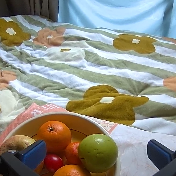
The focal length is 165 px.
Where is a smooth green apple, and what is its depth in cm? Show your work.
Location: (98, 153)
Endpoints: (81, 162), (115, 142)
Apparent size = sqrt((115 - 81)^2 + (162 - 142)^2) = 39 px
Physical size ≈ 5.2 cm
Depth = focal length * physical size / apparent size = 165 * 5.2 / 39 = 22.0 cm
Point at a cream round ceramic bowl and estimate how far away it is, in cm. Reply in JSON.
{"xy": [116, 174], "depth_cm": 21.0}
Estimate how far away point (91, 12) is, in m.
1.319
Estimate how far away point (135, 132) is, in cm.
31.9
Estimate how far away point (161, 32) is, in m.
1.275
